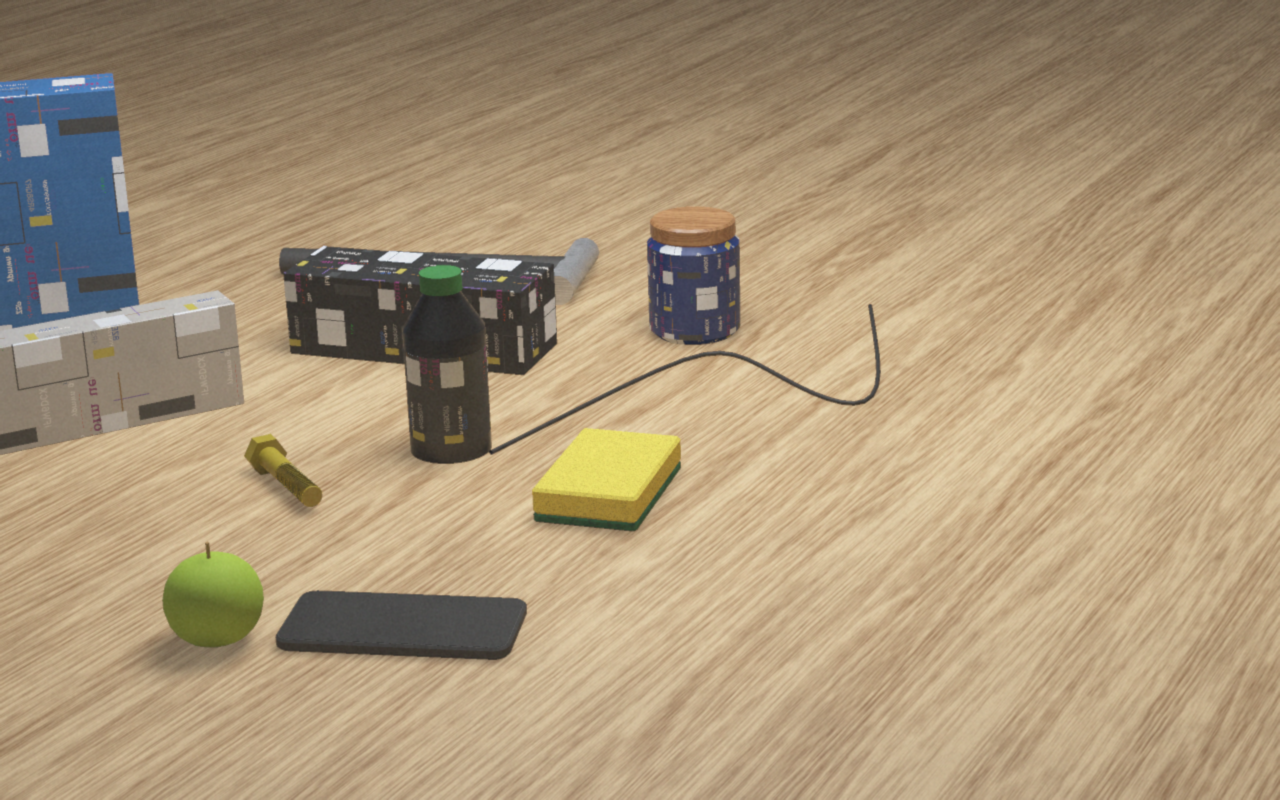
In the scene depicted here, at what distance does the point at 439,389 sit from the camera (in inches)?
62.77

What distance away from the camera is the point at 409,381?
5.274 feet

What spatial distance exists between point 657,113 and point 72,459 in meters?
1.07

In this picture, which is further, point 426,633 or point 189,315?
point 189,315

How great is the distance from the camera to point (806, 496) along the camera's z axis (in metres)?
1.54

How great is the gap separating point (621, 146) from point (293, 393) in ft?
2.50

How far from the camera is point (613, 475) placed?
1525 millimetres

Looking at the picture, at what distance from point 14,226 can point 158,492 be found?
0.37 metres

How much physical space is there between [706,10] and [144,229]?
112.7cm

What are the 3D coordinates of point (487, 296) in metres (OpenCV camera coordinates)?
(-0.120, -0.081, 1.763)

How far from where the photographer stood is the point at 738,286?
6.027 feet

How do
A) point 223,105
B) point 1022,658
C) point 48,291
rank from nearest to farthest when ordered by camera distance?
point 1022,658
point 48,291
point 223,105

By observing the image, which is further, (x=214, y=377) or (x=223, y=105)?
(x=223, y=105)

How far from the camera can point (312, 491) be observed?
5.036 ft

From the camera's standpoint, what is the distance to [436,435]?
1.61m

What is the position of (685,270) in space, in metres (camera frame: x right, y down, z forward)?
(0.037, -0.104, 1.805)

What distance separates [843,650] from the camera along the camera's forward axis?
1.33 metres
